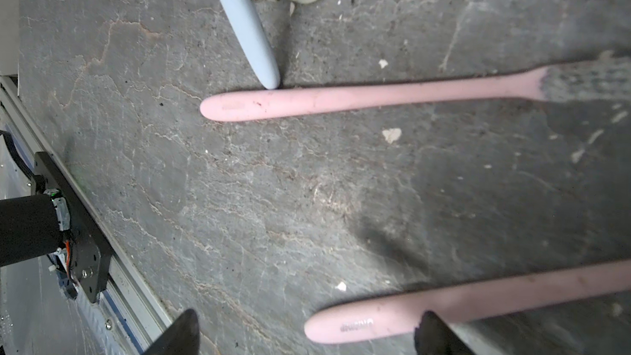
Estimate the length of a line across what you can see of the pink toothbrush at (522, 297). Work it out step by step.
Real span ≈ 1.1 cm
Edge pixels: (519, 276), (525, 309)
Span in the image = √((525 - 519)² + (309 - 276)²) = 34 px
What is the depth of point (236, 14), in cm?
11.4
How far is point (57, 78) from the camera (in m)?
0.32
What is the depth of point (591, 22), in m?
0.08
